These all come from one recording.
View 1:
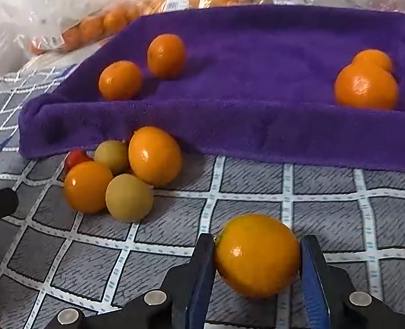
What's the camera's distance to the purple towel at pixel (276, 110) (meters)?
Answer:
around 0.154 meters
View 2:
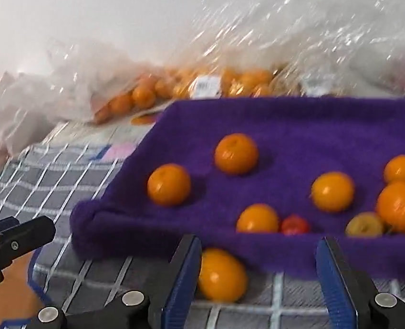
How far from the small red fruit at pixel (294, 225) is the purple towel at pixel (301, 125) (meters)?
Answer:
around 0.162 meters
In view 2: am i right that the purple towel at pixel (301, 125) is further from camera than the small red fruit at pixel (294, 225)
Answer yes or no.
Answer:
yes
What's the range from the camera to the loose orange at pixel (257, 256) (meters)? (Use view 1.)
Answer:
around 0.096 meters
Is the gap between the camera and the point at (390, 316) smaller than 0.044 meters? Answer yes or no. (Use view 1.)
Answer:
no
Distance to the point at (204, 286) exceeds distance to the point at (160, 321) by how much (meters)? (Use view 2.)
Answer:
around 0.118 meters
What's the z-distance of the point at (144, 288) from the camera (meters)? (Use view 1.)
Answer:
around 0.133 meters
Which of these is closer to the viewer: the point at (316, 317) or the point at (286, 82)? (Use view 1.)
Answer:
the point at (316, 317)
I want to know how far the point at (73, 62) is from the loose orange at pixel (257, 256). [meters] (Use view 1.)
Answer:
around 0.390 meters
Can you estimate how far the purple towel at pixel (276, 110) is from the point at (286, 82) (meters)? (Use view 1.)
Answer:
around 0.086 meters
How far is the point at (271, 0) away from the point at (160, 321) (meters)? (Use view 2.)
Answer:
around 0.409 meters
